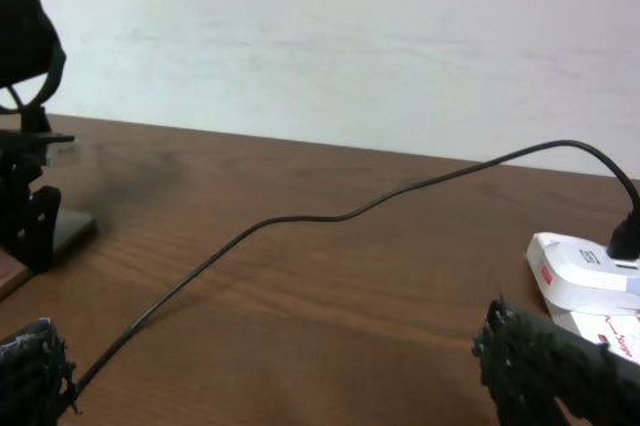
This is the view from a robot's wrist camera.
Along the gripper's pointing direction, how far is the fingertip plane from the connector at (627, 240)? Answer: 17.9cm
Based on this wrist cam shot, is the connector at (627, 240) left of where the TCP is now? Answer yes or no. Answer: no
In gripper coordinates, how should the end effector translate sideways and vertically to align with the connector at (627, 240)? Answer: right by 25.6cm, down by 7.9cm
